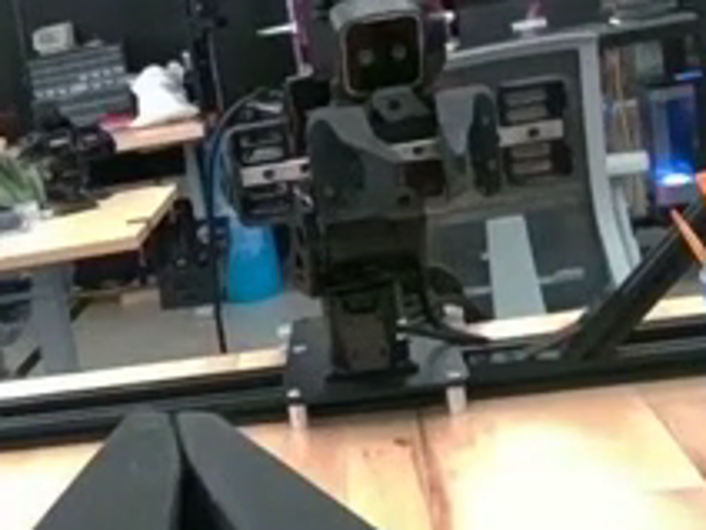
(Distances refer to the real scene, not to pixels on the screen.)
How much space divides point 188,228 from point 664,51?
7.534 feet

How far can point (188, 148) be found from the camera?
4.066 m

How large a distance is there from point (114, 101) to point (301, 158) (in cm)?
402.7

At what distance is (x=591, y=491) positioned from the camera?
0.624 metres

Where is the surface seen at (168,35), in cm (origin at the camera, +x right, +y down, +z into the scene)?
(-81.9, -101.7, 473.8)

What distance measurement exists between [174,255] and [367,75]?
1877mm

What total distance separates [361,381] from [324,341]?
0.253 feet

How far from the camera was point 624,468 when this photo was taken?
0.650m

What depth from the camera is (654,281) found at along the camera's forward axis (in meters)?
0.772

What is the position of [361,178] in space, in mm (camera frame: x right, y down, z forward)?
(1, -46, 598)

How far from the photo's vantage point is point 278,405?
2.572ft

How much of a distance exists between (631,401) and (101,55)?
4138 millimetres

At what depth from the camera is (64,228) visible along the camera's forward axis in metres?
2.329

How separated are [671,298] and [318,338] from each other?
0.257 m

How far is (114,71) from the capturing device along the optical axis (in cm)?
450.2

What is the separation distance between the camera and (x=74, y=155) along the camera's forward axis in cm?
277.4

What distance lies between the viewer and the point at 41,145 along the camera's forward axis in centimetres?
280.8

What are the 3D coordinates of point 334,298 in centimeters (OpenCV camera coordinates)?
(-1.6, 2.3, 77.8)
